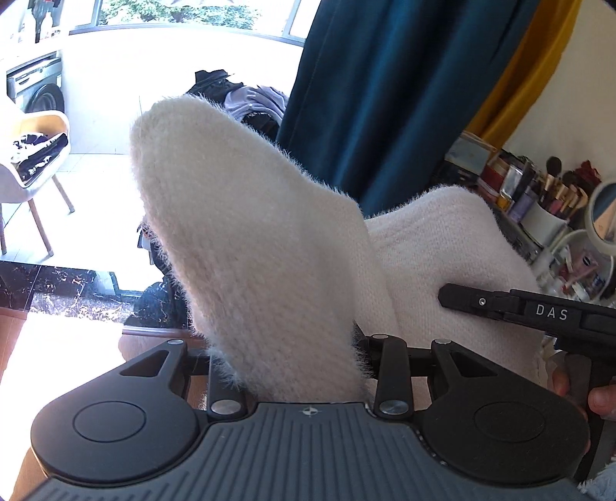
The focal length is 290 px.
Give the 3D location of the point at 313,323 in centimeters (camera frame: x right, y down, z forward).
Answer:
(0.1, 1.9, 7.9)

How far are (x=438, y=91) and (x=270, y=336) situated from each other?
0.450 m

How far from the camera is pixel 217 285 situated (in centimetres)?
7.3

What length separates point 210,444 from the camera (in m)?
0.046

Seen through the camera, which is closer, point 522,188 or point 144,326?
point 522,188

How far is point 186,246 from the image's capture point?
72 millimetres

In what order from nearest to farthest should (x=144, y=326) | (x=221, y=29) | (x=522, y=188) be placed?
(x=522, y=188), (x=144, y=326), (x=221, y=29)

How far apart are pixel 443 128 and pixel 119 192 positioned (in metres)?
1.748

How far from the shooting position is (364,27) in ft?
1.100

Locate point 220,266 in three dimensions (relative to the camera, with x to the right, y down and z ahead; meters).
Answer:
(-0.023, 0.003, 0.073)

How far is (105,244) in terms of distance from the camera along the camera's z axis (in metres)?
1.154

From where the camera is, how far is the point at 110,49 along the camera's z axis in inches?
48.06

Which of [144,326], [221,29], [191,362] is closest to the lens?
[191,362]

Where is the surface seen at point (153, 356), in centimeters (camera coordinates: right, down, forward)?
(-5.1, 3.3, 8.1)

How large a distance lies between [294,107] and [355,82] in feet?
0.384

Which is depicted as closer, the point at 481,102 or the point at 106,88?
the point at 481,102

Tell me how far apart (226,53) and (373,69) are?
5.601ft

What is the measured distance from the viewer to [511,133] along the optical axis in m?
0.611

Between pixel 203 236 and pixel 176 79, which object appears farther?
pixel 176 79

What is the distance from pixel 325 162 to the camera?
499 mm

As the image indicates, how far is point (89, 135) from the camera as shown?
62.67 inches

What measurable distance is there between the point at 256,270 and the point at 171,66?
2123mm

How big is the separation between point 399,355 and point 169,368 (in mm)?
73
